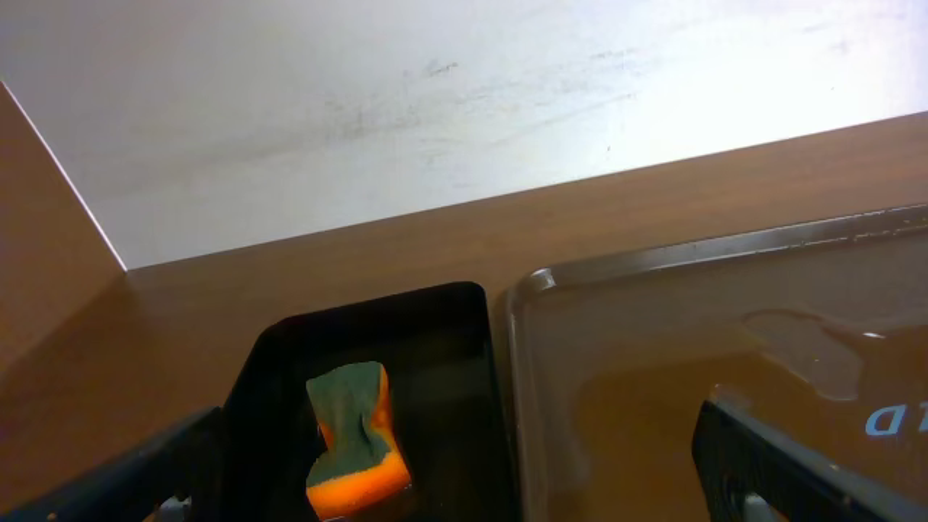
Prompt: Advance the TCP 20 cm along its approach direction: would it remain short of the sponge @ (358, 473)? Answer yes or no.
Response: no

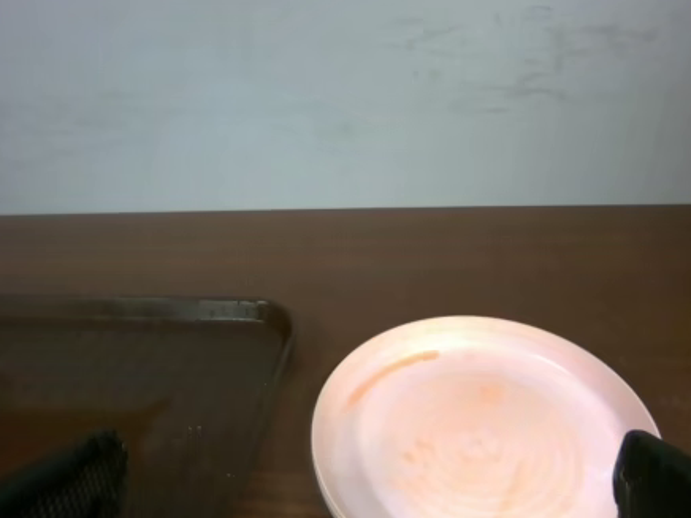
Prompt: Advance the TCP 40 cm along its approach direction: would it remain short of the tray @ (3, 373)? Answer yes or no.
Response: no

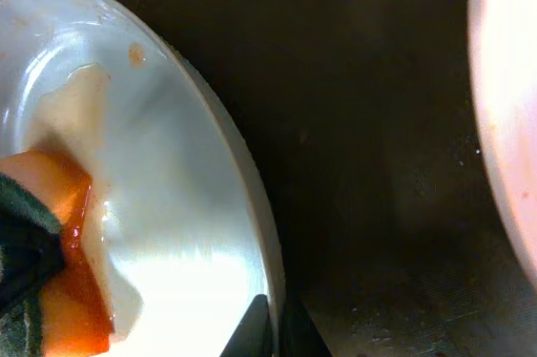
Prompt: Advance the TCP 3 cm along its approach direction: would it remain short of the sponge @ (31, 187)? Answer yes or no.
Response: yes

